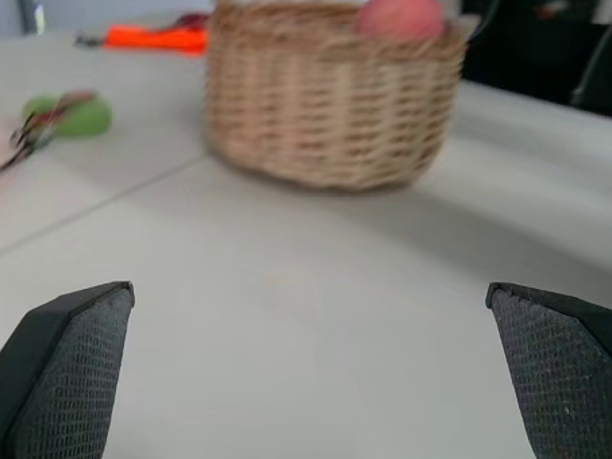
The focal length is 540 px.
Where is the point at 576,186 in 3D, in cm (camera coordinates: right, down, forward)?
(21.9, -3.4, 45.2)

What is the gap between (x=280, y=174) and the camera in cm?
37.5

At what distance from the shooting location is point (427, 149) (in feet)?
1.30

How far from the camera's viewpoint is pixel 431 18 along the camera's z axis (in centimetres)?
38.0

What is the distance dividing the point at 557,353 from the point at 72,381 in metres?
0.07

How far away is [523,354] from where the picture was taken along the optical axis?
0.305 ft

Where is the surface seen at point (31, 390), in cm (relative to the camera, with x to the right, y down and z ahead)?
(-3.3, 1.9, 6.0)

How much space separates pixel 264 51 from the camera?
0.34 meters

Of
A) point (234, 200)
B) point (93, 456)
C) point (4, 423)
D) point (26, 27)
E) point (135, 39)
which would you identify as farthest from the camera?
point (26, 27)

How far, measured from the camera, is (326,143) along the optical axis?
0.35 meters

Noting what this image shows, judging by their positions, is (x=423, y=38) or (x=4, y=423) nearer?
(x=4, y=423)

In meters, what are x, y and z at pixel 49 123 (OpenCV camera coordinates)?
(-0.201, -0.084, 0.408)

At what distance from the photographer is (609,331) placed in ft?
0.25

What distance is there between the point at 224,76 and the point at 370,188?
0.13m

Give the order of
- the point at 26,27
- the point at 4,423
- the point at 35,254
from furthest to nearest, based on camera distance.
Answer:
the point at 26,27
the point at 35,254
the point at 4,423

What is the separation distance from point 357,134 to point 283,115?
50 millimetres

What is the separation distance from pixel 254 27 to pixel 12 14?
73.3 centimetres

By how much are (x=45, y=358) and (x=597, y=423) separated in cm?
7.4

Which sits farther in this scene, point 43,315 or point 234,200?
point 234,200

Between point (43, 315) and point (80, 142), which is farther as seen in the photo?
point (80, 142)

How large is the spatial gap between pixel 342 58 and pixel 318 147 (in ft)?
0.19

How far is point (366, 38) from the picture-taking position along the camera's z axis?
33.3 cm

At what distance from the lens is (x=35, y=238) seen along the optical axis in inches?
11.53
